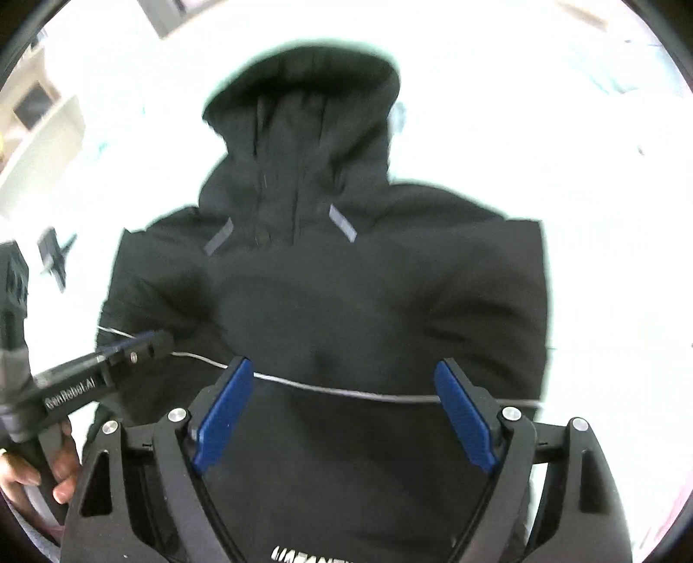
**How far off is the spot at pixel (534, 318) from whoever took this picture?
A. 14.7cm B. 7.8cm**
A. 14.7cm

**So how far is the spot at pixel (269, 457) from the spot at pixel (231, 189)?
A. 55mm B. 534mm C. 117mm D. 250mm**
D. 250mm

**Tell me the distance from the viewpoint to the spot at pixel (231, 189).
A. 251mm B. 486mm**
A. 251mm

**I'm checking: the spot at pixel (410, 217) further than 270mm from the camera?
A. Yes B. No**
B. No

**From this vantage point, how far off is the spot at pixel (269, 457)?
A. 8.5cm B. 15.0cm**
B. 15.0cm

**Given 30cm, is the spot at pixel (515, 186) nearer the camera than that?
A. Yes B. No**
A. Yes

